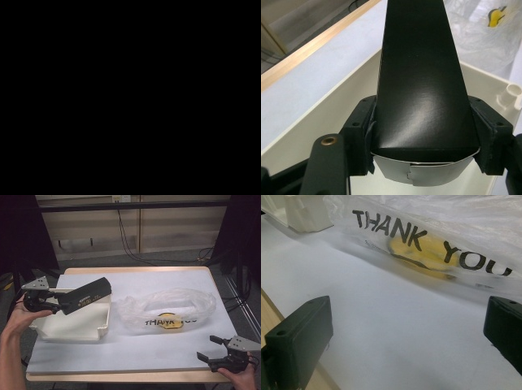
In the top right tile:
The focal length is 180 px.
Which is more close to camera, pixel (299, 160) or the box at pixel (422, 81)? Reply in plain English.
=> the box at pixel (422, 81)
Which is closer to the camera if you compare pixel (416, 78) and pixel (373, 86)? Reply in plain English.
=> Should be pixel (416, 78).
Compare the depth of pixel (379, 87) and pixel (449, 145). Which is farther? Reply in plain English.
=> I think pixel (379, 87).
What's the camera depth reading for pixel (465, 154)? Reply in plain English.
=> Roughly 0.077 metres from the viewpoint.
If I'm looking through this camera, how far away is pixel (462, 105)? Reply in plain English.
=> Roughly 0.088 metres.
